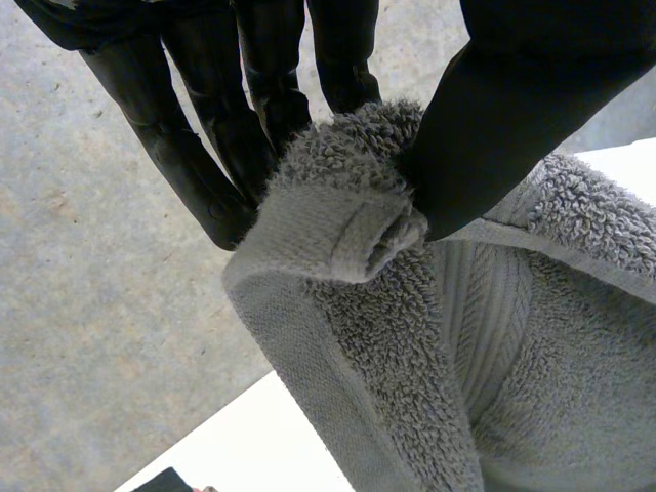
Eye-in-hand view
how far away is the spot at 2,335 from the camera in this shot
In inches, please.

21.9 in

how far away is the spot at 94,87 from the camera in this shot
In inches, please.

22.7 in

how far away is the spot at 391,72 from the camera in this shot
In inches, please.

29.9 in

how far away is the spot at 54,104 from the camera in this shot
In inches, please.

22.0 in

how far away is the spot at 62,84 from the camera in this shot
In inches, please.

22.0 in

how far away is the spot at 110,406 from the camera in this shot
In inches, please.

24.2 in

